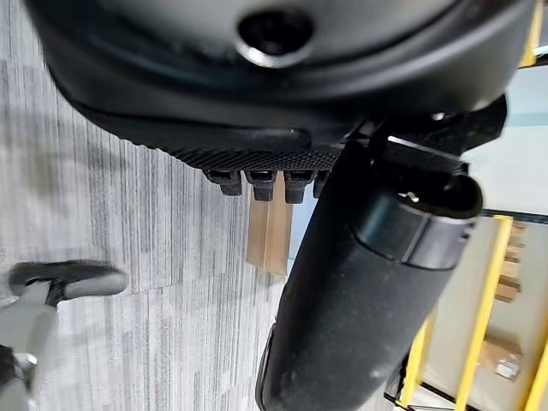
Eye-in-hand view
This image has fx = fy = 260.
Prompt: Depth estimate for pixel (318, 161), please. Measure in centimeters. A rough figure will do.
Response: 9cm.

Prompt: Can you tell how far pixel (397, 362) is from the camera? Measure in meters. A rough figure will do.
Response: 0.08m.

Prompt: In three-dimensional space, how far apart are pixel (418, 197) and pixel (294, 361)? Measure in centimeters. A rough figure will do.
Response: 6cm.

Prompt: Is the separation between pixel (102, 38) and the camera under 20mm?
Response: No.

